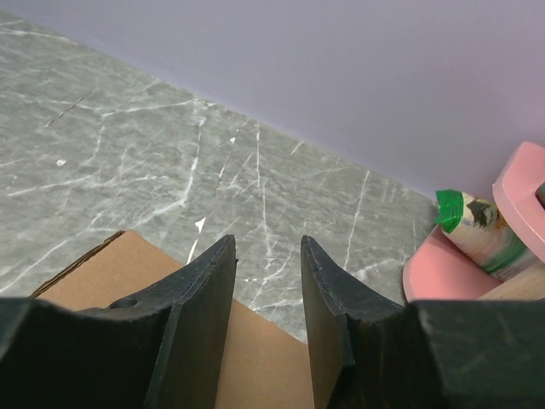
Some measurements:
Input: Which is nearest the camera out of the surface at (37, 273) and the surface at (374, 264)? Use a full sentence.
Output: When the surface at (37, 273) and the surface at (374, 264) are compared by distance to the camera, the closer is the surface at (37, 273).
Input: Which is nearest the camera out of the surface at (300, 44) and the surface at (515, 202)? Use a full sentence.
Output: When the surface at (300, 44) and the surface at (515, 202) are compared by distance to the camera, the closer is the surface at (515, 202).
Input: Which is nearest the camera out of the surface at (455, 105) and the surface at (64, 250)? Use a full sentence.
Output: When the surface at (455, 105) and the surface at (64, 250) are compared by distance to the camera, the closer is the surface at (64, 250).
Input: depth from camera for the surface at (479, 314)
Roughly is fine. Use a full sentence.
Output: The surface at (479, 314) has a depth from the camera of 3 centimeters.
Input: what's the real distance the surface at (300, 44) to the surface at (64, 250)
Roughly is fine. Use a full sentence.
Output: The actual distance between the surface at (300, 44) and the surface at (64, 250) is close to 45 centimeters.
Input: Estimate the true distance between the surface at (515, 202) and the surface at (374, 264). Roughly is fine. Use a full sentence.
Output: The straight-line distance between the surface at (515, 202) and the surface at (374, 264) is 20 centimeters.
